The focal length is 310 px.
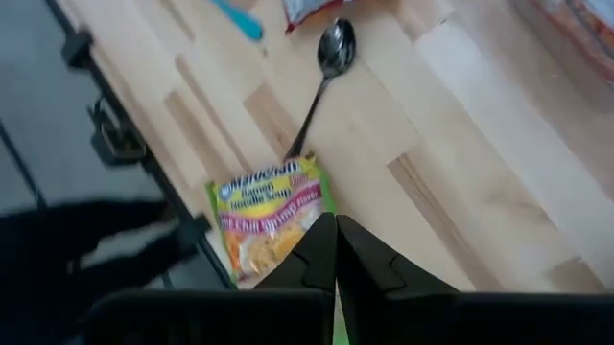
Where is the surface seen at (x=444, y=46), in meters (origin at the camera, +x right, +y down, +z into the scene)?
(0.127, -0.118, 0.287)

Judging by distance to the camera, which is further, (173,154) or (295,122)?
(173,154)

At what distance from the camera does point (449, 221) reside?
11.73 inches

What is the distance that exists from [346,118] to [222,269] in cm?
23.8

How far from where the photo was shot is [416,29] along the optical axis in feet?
0.96

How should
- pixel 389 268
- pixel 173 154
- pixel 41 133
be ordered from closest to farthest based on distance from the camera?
pixel 389 268 → pixel 173 154 → pixel 41 133

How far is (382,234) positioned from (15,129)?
6.732 ft

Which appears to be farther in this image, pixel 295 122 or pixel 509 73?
pixel 295 122

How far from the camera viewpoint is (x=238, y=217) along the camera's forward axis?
1.049 feet

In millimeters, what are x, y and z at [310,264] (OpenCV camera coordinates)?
(1, 19, 68)

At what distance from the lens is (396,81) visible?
303mm

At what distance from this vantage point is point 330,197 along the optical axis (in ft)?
1.03

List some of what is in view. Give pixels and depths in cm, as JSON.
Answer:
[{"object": "yellow ramen packet", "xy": [264, 216], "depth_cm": 31.0}]

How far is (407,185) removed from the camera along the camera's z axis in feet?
1.01

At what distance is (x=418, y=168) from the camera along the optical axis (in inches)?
11.93

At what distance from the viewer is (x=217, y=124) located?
37.1 cm

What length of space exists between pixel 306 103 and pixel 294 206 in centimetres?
11.2

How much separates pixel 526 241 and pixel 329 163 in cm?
19.5
